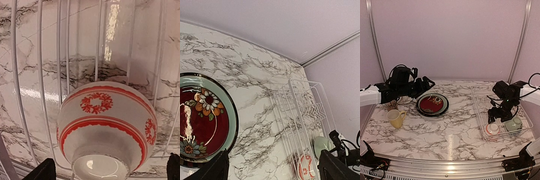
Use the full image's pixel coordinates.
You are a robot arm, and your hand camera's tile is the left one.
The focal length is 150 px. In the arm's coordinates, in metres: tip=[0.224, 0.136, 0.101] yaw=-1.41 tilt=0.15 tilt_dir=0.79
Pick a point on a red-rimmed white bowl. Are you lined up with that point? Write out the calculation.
Red-rimmed white bowl: pixel (106, 133)
Going straight down, the gripper lands at: (111, 158)
Error right in the picture ≈ -0.004 m
Error up in the picture ≈ 0.014 m
Picture right, in the arm's axes = (cos(yaw), sin(yaw)) = (cos(-1.41), sin(-1.41)) = (0.160, -0.987)
Picture up, in the arm's axes = (-sin(yaw), cos(yaw)) = (0.987, 0.160)
Move = error right × picture right + error up × picture up = -0.004 × (0.160, -0.987) + 0.014 × (0.987, 0.160) = (0.013, 0.006) m
New position = tip + move = (0.224, 0.136) + (0.013, 0.006) = (0.237, 0.142) m
Distance to move = √(0.013² + 0.006²) = 0.014 m
Lined up (within 0.02 m)? 0.014 < 0.02, so yes
